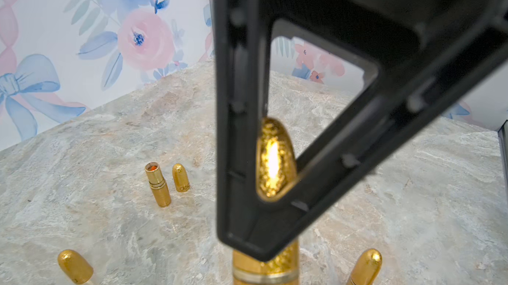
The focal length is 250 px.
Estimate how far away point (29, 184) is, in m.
0.36
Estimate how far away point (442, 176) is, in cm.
38.5
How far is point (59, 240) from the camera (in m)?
0.29
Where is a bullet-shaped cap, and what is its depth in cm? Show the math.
Position in the image: (73, 263)
Edge pixels: (61, 251), (88, 280)
Size in pixels = √((88 − 61)² + (280 − 251)²) = 40 px
True size ≈ 4.0 cm
Depth = focal length × true size / size in pixels = 250 × 4.0 / 40 = 25.0 cm
